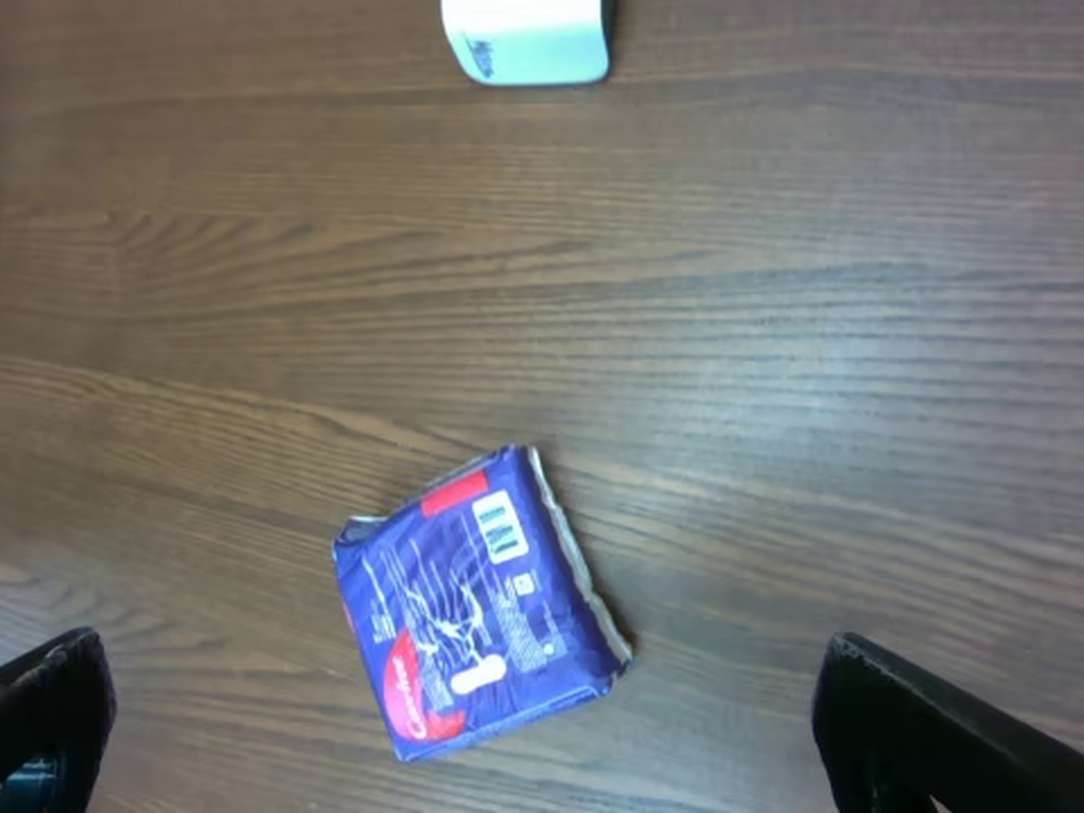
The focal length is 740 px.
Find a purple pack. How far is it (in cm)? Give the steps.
Position in the image: (493, 644)
Opposite edges: (421, 498), (523, 724)
Span in the image = sqrt((523 - 421)^2 + (724 - 498)^2) = 248 px
Real span: about 12.1 cm
Distance = focal length * real span / span in the image = 740 * 12.1 / 248 = 36.1 cm
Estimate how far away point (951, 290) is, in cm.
35.1
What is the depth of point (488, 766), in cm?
41.4
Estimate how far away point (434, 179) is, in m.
0.461
